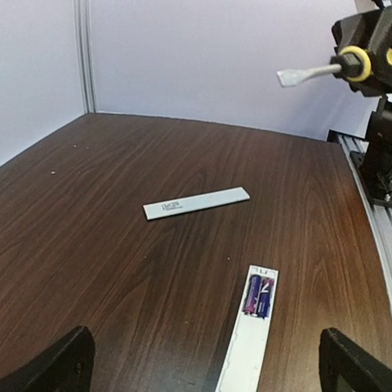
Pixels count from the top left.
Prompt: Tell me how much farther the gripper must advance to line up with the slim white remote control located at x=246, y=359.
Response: 2.3 in

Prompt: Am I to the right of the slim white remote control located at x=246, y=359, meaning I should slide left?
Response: no

